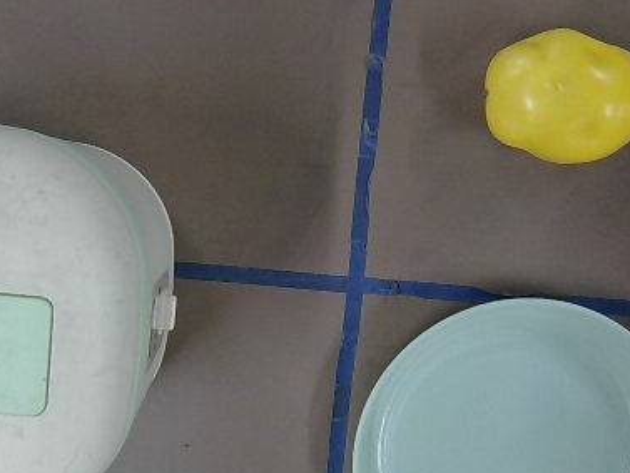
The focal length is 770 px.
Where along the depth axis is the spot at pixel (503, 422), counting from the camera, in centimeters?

Approximately 47.0 cm.

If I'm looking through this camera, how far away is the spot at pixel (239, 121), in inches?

I'd estimate 17.9 in.

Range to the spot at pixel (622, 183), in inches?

Close to 18.3 in.

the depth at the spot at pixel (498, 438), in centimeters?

47.1 cm, roughly.

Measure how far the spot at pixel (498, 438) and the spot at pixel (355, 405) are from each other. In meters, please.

0.090 m or so.

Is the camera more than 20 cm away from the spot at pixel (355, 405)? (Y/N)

Y.

